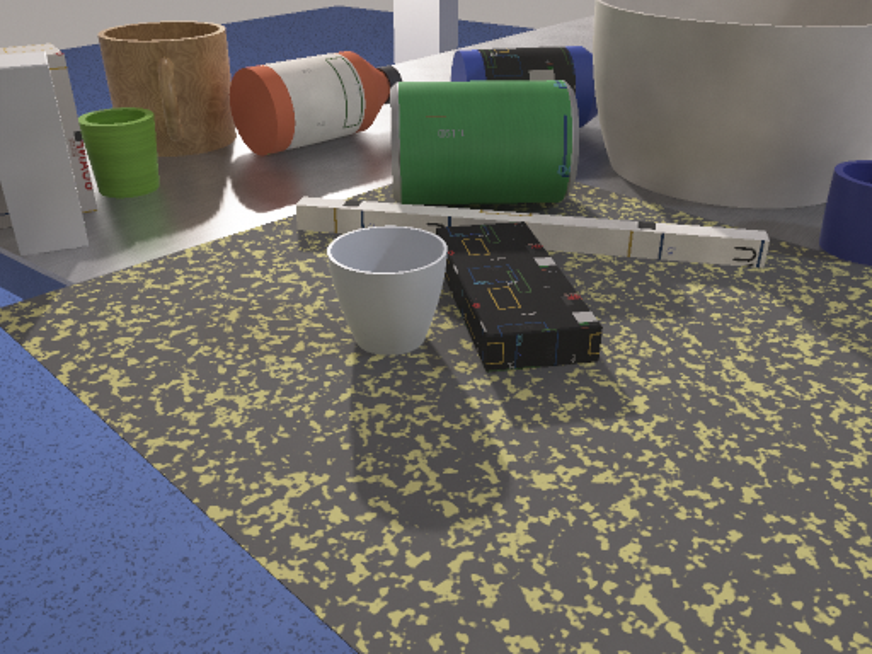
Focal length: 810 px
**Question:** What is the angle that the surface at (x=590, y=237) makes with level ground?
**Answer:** 90 deg

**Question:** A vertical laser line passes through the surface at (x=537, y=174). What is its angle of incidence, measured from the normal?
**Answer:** 76 deg

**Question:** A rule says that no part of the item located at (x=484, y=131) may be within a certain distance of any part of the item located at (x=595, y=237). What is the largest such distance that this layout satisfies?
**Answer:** 1.4 cm

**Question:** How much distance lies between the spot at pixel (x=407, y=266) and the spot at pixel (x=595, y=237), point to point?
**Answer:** 12.4 cm

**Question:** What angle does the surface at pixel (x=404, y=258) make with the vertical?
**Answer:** 10 deg

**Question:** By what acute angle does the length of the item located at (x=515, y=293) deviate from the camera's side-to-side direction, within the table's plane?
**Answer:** 80 deg

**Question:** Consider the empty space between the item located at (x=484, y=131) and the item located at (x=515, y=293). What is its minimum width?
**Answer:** 4.9 cm

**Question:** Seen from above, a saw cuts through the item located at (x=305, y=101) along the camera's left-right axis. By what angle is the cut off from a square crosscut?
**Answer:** 46 deg

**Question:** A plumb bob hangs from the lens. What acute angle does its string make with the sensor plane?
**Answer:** 29 deg

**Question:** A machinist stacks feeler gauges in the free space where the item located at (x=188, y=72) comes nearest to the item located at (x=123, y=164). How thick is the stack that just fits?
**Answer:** 1.6 cm

